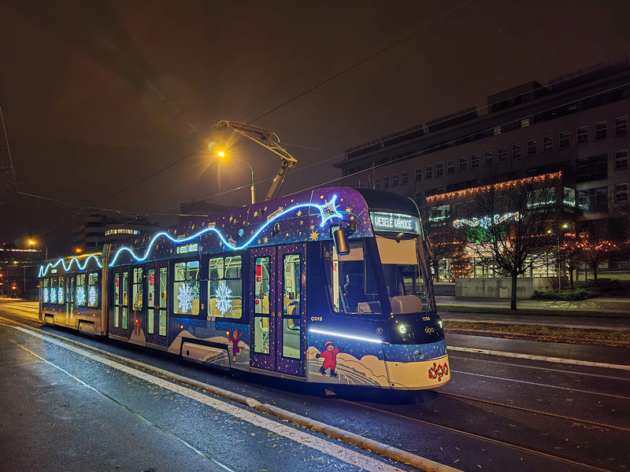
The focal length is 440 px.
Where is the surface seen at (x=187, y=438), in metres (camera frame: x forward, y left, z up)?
(5.72, 1.67, -2.64)

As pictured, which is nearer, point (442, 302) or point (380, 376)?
point (380, 376)

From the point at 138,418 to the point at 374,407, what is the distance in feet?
11.9

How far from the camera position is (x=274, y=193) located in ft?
43.0

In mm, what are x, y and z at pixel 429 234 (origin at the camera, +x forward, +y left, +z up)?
(36000, -9385, 161)

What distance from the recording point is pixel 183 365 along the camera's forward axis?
11031 mm

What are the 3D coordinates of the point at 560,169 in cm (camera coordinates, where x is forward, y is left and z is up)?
(4953, -2764, 750)

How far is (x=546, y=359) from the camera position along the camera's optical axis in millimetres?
11211

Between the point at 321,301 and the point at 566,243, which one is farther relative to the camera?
the point at 566,243

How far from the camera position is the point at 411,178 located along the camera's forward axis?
224 ft

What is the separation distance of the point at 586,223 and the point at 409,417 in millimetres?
51148

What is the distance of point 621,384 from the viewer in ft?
27.8

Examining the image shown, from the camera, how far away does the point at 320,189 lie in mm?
7883

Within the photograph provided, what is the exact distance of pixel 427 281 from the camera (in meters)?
7.46

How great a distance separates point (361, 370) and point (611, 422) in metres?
3.56

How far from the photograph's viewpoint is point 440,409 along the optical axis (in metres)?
6.91

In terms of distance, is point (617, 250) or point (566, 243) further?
point (617, 250)

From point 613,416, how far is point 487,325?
12563mm

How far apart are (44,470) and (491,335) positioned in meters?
15.0

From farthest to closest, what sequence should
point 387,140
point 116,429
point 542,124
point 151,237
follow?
point 387,140, point 542,124, point 151,237, point 116,429

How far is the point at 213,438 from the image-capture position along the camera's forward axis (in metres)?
5.72

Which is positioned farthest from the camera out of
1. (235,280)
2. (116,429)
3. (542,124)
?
(542,124)

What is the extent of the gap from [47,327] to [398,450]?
72.7 feet
